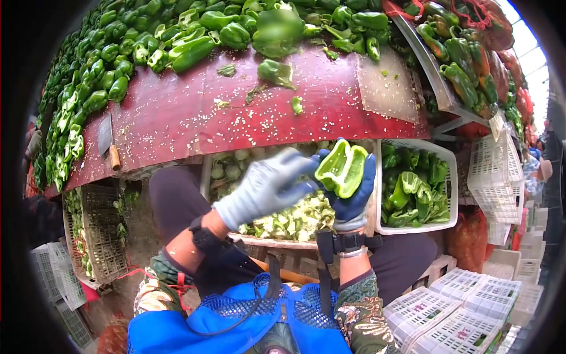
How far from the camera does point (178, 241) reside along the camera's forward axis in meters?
0.22

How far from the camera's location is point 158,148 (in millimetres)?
358

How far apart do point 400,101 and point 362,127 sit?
0.713ft

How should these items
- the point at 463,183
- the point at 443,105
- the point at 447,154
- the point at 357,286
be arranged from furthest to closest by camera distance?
the point at 463,183 > the point at 447,154 > the point at 443,105 > the point at 357,286

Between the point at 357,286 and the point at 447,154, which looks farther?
the point at 447,154

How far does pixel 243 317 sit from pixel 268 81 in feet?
1.68

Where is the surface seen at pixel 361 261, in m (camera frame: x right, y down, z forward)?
(0.116, 0.146, 0.301)

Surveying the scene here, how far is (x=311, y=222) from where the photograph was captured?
1.662ft

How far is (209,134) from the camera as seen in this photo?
387 mm

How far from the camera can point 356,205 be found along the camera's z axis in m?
0.32

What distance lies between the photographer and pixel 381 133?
470 mm

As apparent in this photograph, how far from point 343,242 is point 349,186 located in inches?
4.13

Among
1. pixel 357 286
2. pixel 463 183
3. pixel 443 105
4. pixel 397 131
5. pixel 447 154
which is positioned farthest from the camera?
pixel 463 183

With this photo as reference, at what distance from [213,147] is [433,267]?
1.18 metres

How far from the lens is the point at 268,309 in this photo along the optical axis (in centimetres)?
22.3

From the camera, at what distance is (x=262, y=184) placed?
0.23 metres

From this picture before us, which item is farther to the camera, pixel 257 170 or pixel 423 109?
pixel 423 109

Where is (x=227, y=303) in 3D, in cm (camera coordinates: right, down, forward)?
(-12.5, 21.1, 24.8)

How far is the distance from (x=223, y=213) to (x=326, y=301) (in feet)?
0.93

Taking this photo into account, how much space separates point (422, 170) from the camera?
2.186 feet

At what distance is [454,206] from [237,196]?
90.1 cm

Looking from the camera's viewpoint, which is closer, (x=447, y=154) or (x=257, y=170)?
(x=257, y=170)

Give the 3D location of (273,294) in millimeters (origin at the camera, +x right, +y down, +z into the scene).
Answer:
(-49, 210, 292)
